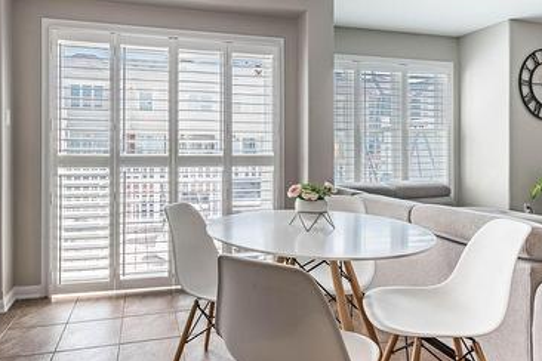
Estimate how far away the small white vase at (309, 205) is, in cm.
190.8
